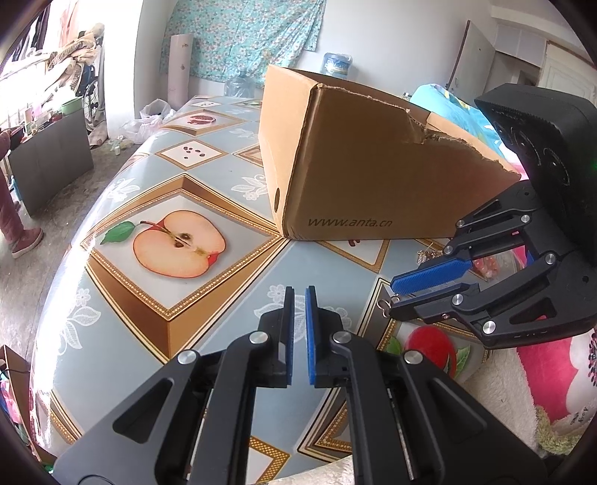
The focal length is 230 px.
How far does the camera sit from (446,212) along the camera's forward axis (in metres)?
0.196

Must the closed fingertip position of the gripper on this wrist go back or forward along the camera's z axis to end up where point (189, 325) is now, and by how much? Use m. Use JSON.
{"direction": "back", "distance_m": 0.019}

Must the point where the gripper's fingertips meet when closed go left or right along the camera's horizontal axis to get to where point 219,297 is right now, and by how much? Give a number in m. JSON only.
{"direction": "left", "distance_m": 0.049}

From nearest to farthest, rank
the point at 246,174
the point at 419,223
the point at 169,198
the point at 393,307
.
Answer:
the point at 393,307, the point at 169,198, the point at 419,223, the point at 246,174

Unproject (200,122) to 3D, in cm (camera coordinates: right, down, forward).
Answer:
(-17.0, -19.4, 32.8)

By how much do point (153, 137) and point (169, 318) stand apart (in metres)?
0.286

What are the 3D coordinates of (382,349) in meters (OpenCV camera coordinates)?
(0.052, 0.071, 0.127)

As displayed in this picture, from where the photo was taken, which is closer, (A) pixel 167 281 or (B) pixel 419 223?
(A) pixel 167 281

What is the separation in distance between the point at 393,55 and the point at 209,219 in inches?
97.39

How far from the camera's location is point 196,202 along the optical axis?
0.184 meters

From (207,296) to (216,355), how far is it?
61mm

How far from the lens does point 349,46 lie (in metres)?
1.531

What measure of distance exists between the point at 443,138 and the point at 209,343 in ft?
0.656

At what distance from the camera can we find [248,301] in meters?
0.134

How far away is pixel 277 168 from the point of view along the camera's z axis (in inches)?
6.87

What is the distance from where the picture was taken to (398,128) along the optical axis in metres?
0.120

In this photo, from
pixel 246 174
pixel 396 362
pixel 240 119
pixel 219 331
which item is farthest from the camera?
pixel 240 119

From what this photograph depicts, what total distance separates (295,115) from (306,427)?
0.175 meters

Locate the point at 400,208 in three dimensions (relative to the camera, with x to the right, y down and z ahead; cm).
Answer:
(8.4, -2.4, 17.7)

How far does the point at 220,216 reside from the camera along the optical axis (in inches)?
7.12

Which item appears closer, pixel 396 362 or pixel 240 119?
pixel 396 362

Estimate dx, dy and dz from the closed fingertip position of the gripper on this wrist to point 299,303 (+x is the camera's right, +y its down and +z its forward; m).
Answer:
(-0.001, 0.007, 0.011)

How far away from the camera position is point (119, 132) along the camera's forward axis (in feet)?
3.806

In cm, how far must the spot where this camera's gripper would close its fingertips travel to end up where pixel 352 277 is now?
5.3

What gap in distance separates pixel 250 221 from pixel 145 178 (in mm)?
128

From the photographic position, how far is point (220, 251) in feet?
0.510
